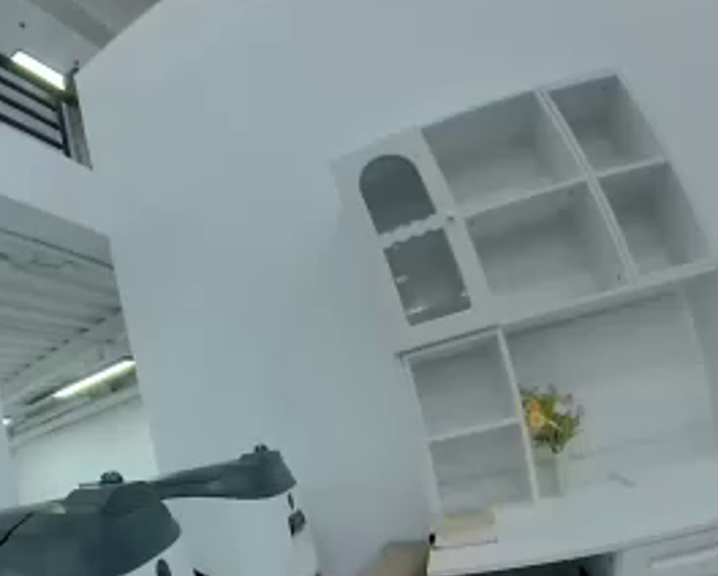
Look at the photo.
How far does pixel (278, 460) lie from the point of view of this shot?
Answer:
It's roughly 1.22 meters from the lens.
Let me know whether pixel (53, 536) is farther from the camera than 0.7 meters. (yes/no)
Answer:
No.
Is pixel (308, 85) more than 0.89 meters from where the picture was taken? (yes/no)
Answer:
Yes.
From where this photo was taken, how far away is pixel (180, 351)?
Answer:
I'd say 1.77 meters.
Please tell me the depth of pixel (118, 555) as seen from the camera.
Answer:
Roughly 0.42 meters from the viewpoint.
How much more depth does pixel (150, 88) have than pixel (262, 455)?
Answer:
1.09 meters farther.
